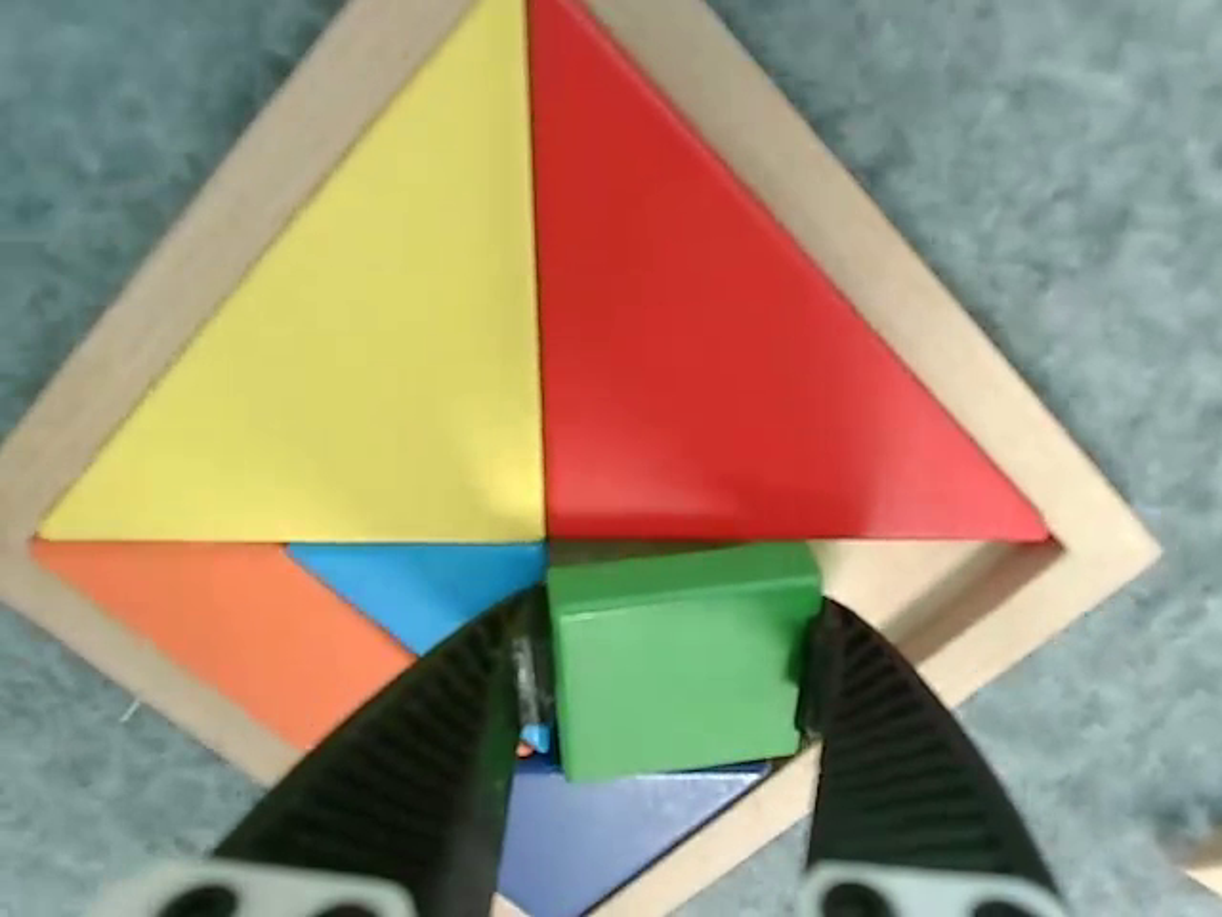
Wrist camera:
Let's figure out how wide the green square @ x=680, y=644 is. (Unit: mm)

32

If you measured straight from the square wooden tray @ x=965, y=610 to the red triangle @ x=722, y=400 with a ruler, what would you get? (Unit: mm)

50

